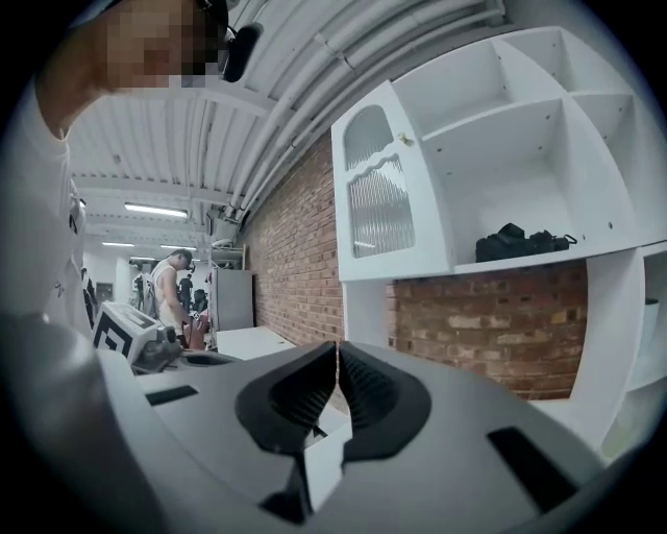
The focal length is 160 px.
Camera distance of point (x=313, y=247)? Looks like 115.1 centimeters.
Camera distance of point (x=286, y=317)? Looks like 144.6 centimeters.
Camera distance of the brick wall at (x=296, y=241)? Looks like 134.4 centimeters.
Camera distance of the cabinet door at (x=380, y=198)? Looks like 38.5 centimeters.
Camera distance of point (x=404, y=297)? Looks like 63.4 centimeters.
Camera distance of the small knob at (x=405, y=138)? Looks like 30.9 centimeters.
